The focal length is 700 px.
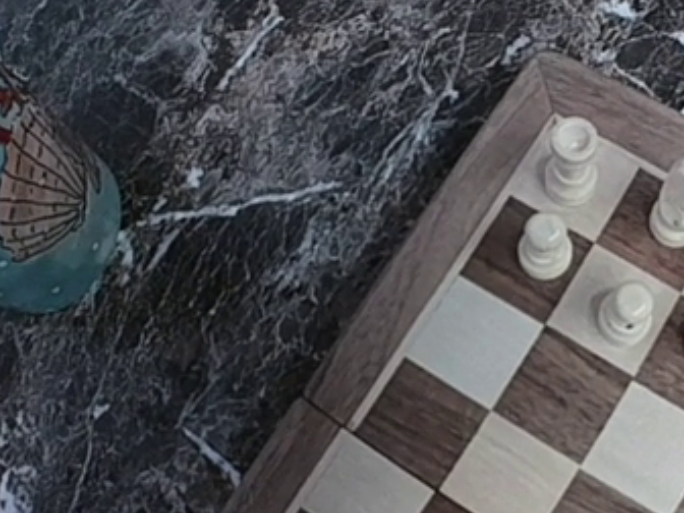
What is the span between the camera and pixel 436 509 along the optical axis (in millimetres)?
191

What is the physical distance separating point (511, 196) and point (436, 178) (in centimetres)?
4.2

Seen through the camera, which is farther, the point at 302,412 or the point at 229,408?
the point at 229,408

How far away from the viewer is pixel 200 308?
262 mm

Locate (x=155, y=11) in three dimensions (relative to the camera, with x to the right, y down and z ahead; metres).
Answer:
(-0.093, -0.118, 0.319)

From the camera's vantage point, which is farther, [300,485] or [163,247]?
[163,247]

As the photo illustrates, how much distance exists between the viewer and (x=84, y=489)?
0.255 metres

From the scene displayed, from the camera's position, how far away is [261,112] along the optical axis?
281 mm

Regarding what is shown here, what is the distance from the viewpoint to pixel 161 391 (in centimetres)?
25.7

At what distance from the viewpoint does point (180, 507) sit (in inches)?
9.51

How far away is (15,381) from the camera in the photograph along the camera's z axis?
0.917 feet

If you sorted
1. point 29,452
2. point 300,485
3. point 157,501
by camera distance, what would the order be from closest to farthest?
point 300,485 → point 157,501 → point 29,452

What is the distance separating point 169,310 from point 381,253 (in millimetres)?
86

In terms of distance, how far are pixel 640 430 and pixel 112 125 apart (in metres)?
0.250

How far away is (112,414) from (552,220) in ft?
0.595

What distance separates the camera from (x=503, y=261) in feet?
0.684

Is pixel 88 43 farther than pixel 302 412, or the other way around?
pixel 88 43

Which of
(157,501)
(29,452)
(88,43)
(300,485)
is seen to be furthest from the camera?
(88,43)

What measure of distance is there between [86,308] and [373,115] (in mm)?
141

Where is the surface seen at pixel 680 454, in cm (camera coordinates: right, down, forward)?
(9.5, 5.6, 17.6)

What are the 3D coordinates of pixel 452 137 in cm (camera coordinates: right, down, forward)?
(4.0, -4.4, 25.4)

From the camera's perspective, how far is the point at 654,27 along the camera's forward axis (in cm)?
24.5

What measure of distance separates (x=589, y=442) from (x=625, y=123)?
0.103 m
